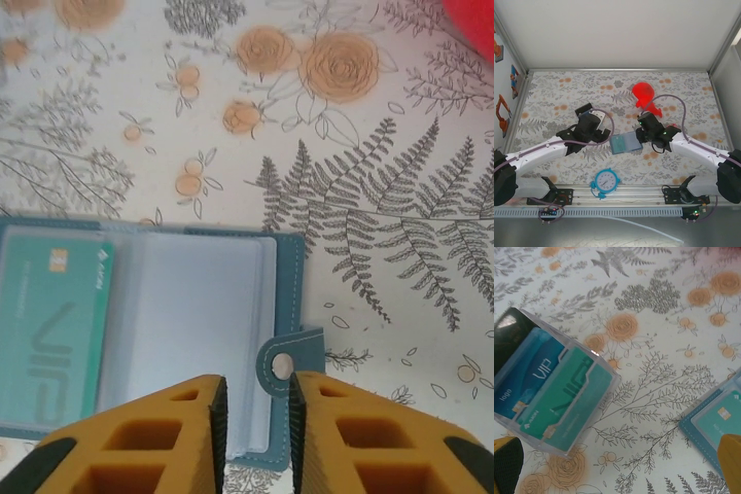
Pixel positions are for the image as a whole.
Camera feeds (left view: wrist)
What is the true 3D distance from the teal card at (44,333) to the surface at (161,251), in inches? 2.7 in
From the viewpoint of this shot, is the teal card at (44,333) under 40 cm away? Yes
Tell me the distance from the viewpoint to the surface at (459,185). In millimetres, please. 190 mm
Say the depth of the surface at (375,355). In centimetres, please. 18.2 cm
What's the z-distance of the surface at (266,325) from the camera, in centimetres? 18.4 cm
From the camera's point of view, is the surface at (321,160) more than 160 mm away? Yes
